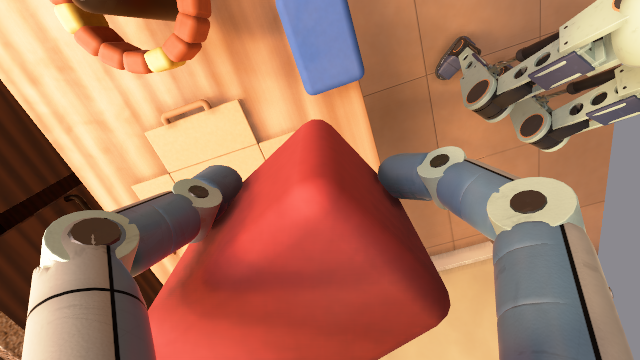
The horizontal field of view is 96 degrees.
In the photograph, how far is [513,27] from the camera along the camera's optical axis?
1045mm

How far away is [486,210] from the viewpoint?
75 mm

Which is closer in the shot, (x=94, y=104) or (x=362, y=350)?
(x=362, y=350)

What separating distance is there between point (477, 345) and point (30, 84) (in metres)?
1.409

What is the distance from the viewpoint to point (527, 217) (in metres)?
0.065

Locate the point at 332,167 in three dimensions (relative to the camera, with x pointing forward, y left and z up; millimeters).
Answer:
(74, -3, 3)

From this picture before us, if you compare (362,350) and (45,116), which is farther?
(45,116)

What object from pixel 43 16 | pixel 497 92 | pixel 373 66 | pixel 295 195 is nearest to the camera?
pixel 295 195

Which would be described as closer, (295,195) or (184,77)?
(295,195)

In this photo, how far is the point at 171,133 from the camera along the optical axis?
1.199 feet

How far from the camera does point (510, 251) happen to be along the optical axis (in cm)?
6.2

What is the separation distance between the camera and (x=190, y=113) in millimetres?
362

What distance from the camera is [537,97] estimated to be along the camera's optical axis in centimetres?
86.7

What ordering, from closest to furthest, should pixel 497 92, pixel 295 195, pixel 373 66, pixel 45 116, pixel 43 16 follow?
pixel 295 195, pixel 43 16, pixel 45 116, pixel 497 92, pixel 373 66

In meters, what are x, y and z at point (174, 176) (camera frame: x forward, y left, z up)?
(0.392, 0.197, 0.005)

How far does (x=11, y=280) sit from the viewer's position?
1.999 feet

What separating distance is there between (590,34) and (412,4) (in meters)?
0.607

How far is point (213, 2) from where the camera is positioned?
31.0 cm

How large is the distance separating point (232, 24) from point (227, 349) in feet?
1.087

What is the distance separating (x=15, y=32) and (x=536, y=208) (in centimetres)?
48.9

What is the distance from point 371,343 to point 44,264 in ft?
0.262

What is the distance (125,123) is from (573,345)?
17.30 inches

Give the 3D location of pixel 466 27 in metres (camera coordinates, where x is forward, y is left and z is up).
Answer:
(1.041, -0.526, 0.547)
